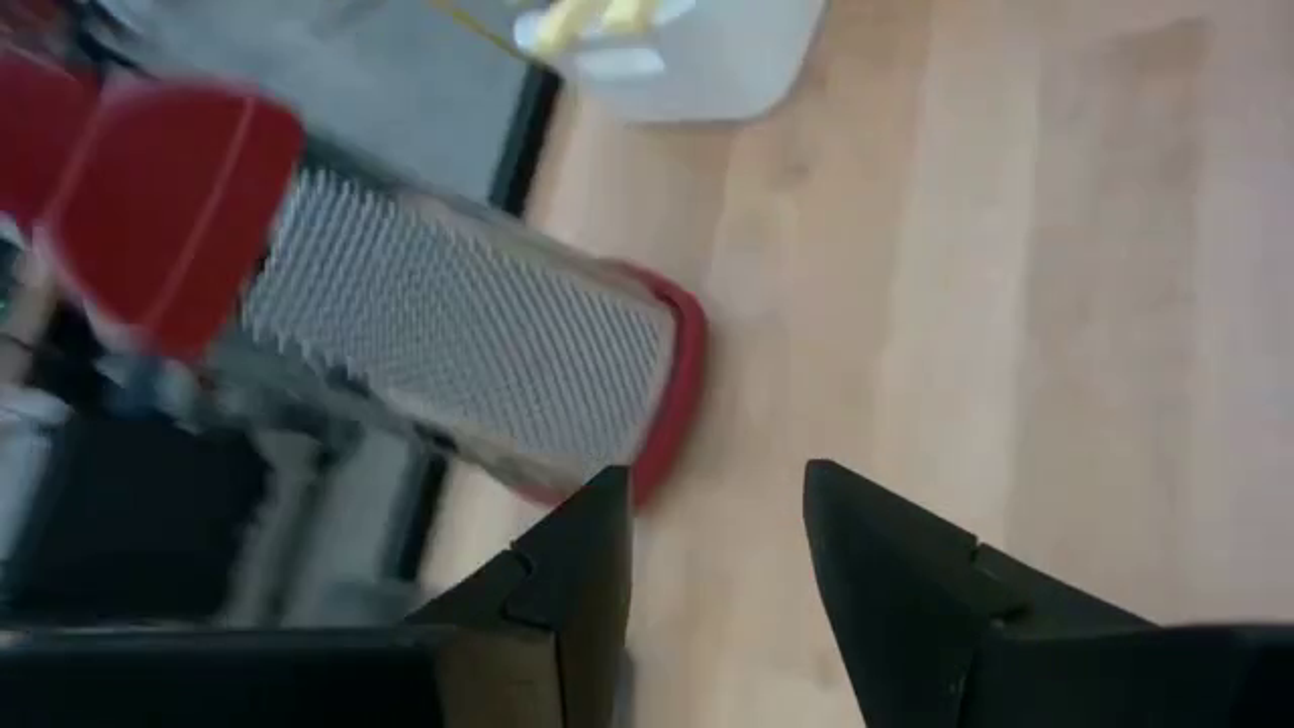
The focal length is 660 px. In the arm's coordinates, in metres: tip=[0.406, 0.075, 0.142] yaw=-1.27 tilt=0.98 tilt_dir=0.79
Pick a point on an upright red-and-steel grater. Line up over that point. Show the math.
Upright red-and-steel grater: pixel (435, 324)
Going straight down, the gripper lands at: (937, 592)
Error right in the image: about -0.106 m
Error up in the image: about 0.075 m
Image right, in the arm's axes = (cos(yaw), sin(yaw)) = (cos(-1.27), sin(-1.27)) = (0.296, -0.955)
Image up, in the arm's axes = (-sin(yaw), cos(yaw)) = (0.955, 0.296)
Move = error right * image right + error up * image up = -0.106 * (0.296, -0.955) + 0.075 * (0.955, 0.296) = (0.040, 0.123) m
Target = tip + move = (0.406, 0.075) + (0.040, 0.123) = (0.446, 0.198) m
Distance to move = sqrt(0.040^2 + 0.123^2) = 0.129 m
Lined up already (within 0.02 m)? 0.129 >= 0.02, so no
